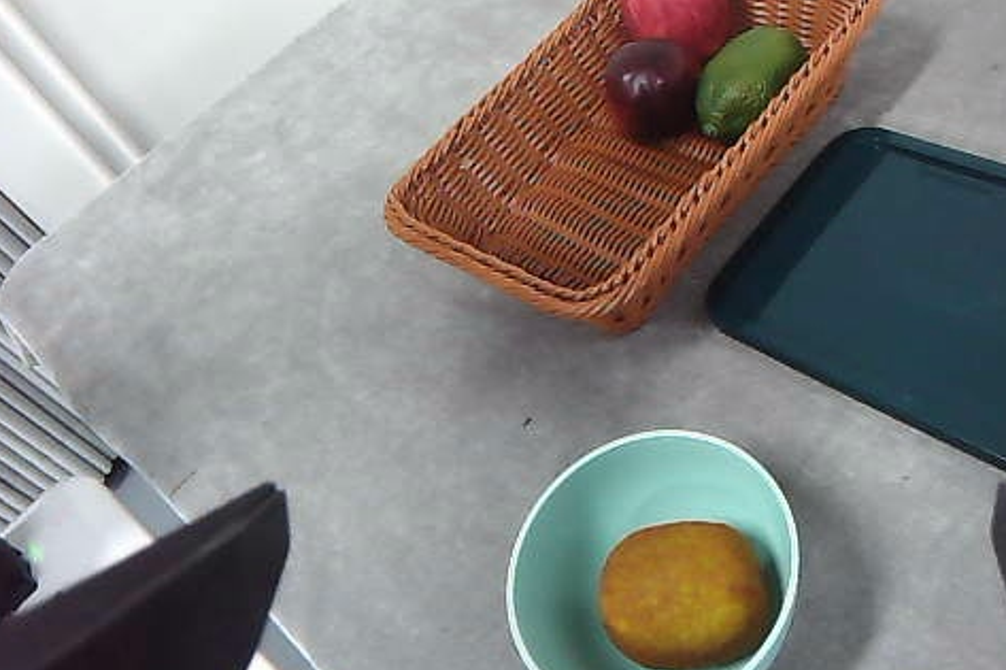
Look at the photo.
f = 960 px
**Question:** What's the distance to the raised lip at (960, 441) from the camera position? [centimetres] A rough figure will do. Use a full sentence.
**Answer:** The distance between the lens and the raised lip at (960, 441) is 43 centimetres.

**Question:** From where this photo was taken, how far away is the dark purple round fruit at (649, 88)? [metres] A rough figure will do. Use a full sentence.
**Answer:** The z-distance from the camera to the dark purple round fruit at (649, 88) is 0.57 metres.

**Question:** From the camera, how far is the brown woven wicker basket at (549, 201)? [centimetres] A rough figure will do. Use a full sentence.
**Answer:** The brown woven wicker basket at (549, 201) appears at a camera distance of 61 centimetres.

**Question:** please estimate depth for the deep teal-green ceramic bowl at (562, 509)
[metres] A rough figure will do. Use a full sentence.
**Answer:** The deep teal-green ceramic bowl at (562, 509) appears at a camera distance of 0.43 metres.

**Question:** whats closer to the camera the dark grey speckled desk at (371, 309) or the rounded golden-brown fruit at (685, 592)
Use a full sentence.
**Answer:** Of the dark grey speckled desk at (371, 309) and the rounded golden-brown fruit at (685, 592), the lower depth value goes to the rounded golden-brown fruit.

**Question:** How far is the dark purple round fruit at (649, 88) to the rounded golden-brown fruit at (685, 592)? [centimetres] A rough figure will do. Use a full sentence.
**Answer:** Taking depth into account, the dark purple round fruit at (649, 88) and the rounded golden-brown fruit at (685, 592) are 30 centimetres apart.

